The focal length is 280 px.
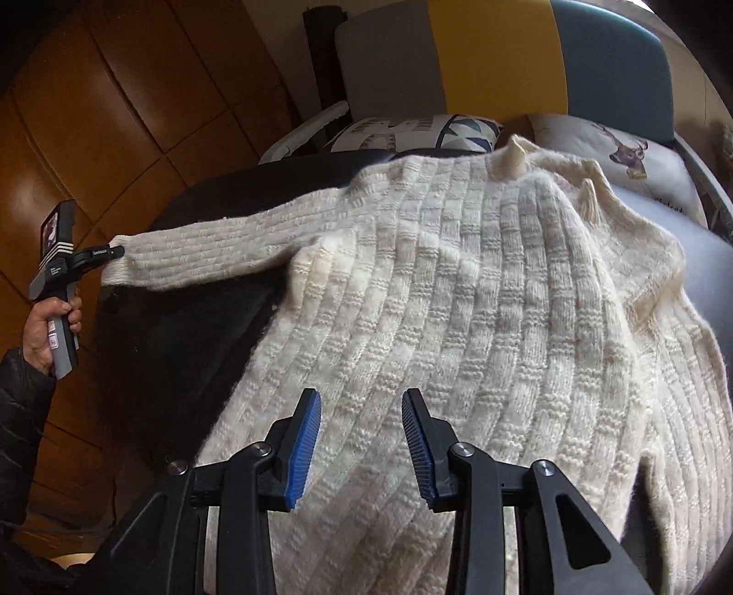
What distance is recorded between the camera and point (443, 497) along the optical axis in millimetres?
62

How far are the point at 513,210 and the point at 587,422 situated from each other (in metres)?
0.182

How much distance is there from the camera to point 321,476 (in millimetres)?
146

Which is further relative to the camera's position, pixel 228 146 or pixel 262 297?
pixel 228 146

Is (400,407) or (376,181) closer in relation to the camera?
(400,407)

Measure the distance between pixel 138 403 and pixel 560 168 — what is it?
1.781 ft

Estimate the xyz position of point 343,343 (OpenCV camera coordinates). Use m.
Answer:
(-0.012, 0.018, 0.193)

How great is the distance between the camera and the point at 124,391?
25.7 centimetres

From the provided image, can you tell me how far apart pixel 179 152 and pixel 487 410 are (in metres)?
1.301

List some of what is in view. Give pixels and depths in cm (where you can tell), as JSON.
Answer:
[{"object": "deer-print cushion", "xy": [628, 155]}, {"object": "cream knit sweater", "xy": [481, 320], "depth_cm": 16.9}, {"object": "geometric-print cushion", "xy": [412, 132], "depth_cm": 58.9}, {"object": "sleeve cuff", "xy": [120, 265]}]

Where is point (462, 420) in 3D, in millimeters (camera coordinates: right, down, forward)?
(56, 57, 140)

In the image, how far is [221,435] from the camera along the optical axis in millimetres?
183

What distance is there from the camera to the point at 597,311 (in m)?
0.134

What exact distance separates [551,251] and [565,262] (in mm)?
15

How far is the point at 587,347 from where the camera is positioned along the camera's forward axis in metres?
0.133

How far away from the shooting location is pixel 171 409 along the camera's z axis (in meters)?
0.218

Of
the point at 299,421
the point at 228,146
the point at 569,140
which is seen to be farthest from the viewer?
the point at 228,146

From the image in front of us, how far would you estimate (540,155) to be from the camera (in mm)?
230
